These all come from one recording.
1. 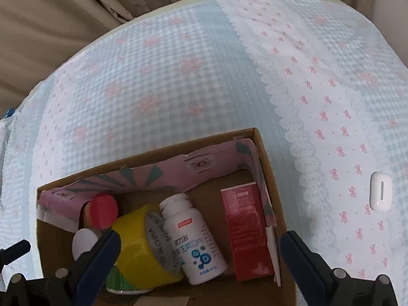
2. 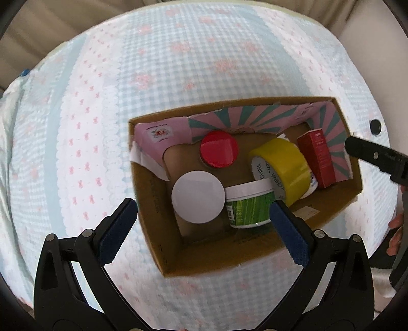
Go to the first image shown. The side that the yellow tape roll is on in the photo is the left.
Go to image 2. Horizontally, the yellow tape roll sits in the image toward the right.
